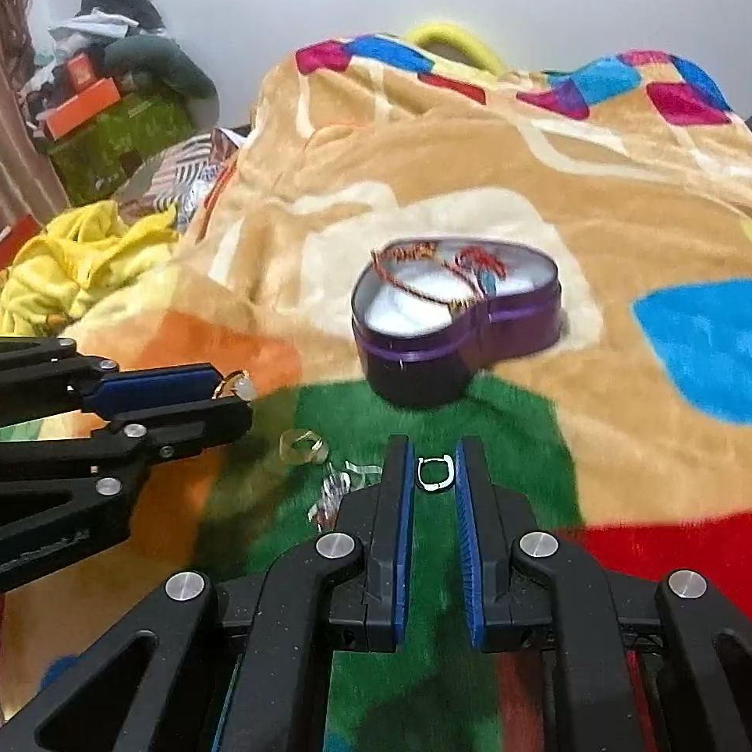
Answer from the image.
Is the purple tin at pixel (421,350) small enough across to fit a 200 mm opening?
Yes
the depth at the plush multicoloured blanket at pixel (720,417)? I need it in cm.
16.8 cm
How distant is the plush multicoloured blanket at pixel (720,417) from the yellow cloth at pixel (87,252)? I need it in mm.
758 mm
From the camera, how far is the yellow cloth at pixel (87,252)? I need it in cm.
57.9 cm
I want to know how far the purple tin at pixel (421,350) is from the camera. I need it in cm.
19.5 cm
